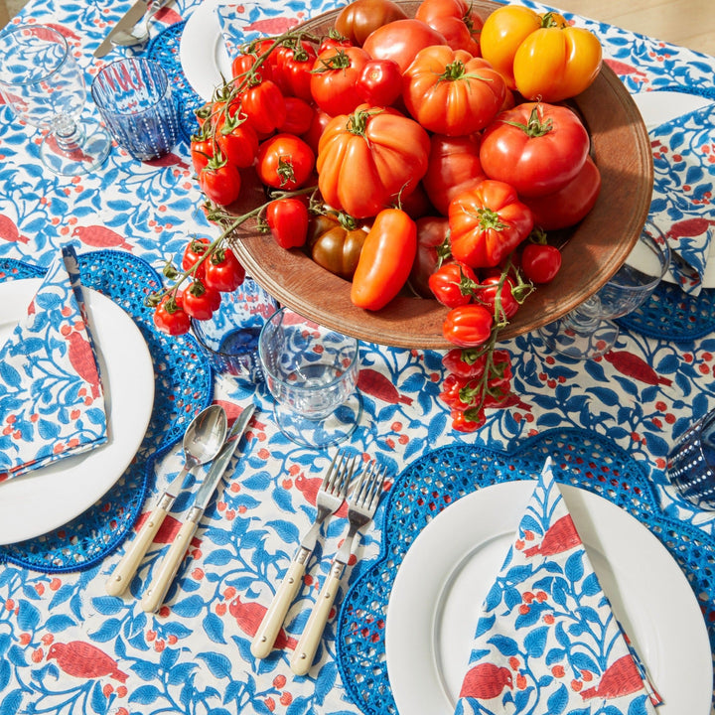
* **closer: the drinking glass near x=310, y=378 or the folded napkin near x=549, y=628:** The folded napkin
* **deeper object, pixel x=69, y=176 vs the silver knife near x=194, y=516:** Pixel x=69, y=176
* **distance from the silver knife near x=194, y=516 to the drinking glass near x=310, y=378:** 17.5 centimetres
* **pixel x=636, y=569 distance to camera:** 79.4 centimetres
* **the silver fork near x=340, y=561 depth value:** 82.5 centimetres
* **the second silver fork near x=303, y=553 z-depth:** 83.3 centimetres
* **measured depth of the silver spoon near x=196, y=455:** 88.0 centimetres
